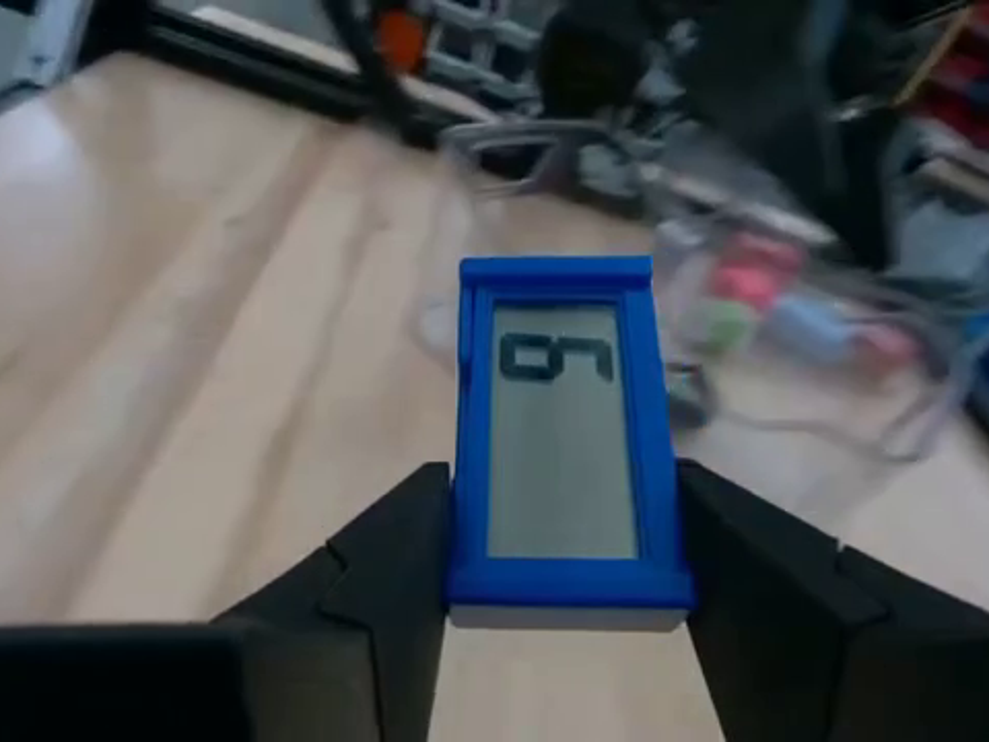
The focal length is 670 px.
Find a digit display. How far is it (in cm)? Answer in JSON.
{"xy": [559, 470], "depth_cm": 9.5}
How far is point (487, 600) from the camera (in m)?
0.084
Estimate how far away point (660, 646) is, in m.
0.264
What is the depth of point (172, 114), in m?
0.466
